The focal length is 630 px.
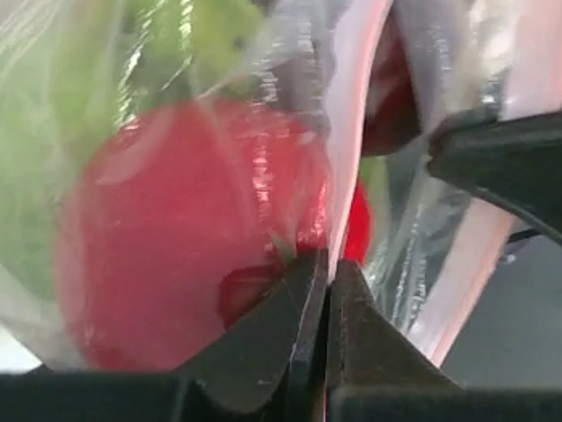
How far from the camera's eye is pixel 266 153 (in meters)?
0.145

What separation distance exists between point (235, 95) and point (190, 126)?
0.013m

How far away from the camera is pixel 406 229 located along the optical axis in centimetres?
19.3

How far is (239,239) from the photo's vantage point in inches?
5.64

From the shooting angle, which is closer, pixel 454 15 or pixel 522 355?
pixel 454 15

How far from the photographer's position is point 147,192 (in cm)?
14.9

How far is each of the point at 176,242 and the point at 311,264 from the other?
0.033 metres

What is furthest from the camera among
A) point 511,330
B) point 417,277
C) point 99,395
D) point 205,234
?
point 511,330

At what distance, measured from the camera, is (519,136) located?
14.8cm

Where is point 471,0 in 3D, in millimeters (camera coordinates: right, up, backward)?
(49, 55, -158)

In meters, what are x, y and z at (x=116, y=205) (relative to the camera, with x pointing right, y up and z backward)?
(-0.038, 0.001, -0.151)

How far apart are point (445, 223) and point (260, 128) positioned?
74 mm

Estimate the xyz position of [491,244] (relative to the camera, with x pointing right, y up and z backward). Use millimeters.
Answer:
(63, -10, -184)

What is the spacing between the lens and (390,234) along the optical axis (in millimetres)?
193

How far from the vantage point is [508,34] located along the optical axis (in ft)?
0.507

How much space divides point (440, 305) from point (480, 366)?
0.473m

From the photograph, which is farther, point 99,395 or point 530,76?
point 530,76

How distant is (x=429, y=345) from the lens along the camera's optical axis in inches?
7.60

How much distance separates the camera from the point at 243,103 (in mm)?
150

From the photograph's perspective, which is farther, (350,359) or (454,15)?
(454,15)

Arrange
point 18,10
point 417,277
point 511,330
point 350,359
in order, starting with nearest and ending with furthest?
point 350,359, point 417,277, point 18,10, point 511,330

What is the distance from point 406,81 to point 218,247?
0.070m

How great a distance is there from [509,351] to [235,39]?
59.8cm
